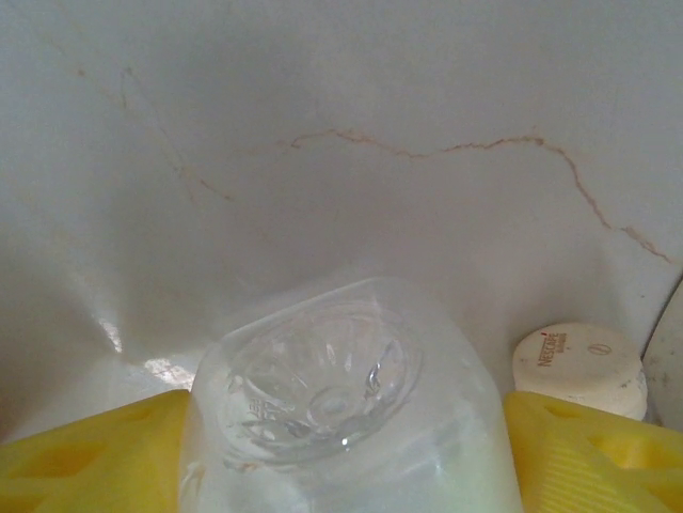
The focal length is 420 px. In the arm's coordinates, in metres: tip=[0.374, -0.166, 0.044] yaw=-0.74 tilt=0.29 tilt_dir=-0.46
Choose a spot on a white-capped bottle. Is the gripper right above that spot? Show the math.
White-capped bottle: pixel (576, 363)
Going straight down, the gripper lands at: (335, 379)
Offset right in the image: about 0.062 m
Offset up in the image: about -0.001 m
Image right, in the arm's axes = (cos(yaw), sin(yaw)) = (cos(-0.74), sin(-0.74)) = (0.738, -0.674)
Image up, in the arm's axes = (-sin(yaw), cos(yaw)) = (0.674, 0.738)
Move = offset right * image right + offset up * image up = 0.062 * (0.738, -0.674) + (-0.001) * (0.674, 0.738) = (0.045, -0.043) m
New position = tip + move = (0.374, -0.166) + (0.045, -0.043) = (0.419, -0.209) m
Length of the move = sqrt(0.045^2 + (-0.043)^2) = 0.062 m
Lined up (within 0.02 m)? 0.062 >= 0.02, so no
